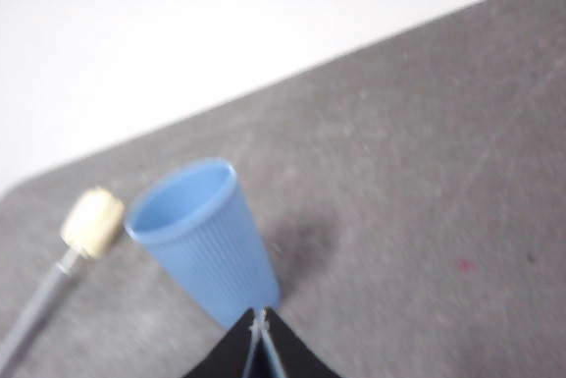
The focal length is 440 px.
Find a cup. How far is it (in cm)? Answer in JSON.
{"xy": [191, 221], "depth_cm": 27.0}
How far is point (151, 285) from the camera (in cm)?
44.0
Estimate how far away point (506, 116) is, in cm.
39.6
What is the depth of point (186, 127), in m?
0.783
